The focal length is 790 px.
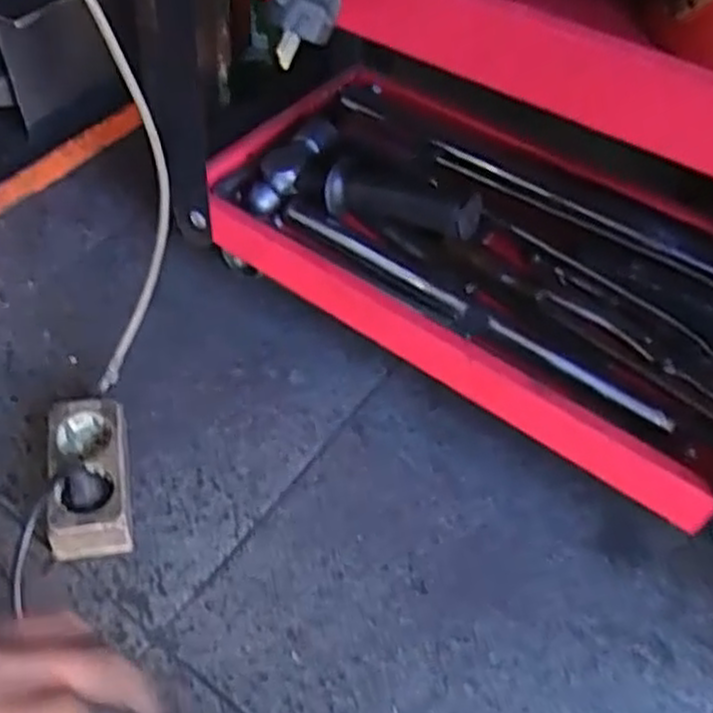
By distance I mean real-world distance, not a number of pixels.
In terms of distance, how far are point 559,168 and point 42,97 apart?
0.514 metres

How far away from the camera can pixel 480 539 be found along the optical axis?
57.3 centimetres

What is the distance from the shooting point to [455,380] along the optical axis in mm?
569

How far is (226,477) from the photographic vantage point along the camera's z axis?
576 millimetres

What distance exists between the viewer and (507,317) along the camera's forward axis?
605 mm

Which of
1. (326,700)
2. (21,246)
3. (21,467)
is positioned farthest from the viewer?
(21,246)

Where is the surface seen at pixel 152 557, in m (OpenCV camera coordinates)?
(-0.141, 0.138, 0.532)

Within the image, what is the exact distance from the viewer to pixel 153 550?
53.5 cm

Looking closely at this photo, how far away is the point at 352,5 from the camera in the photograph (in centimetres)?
41.9

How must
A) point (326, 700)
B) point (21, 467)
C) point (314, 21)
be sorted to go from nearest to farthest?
1. point (314, 21)
2. point (326, 700)
3. point (21, 467)

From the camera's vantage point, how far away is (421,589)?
1.789 ft

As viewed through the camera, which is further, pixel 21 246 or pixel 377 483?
pixel 21 246

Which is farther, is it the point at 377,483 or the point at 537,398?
the point at 377,483

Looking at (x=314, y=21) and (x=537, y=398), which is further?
(x=537, y=398)

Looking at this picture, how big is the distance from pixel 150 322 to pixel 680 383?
1.392 ft

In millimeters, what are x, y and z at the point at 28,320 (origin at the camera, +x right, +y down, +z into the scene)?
(-281, -31, 644)

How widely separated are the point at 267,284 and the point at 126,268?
0.136m

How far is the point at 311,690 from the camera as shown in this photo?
495mm

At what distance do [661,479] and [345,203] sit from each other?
310 mm

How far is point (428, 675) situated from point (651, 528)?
201mm

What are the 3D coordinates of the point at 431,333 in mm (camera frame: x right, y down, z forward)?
(51, -16, 564)

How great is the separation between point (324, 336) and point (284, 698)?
11.48 inches

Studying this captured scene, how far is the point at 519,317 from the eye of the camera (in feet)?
1.987
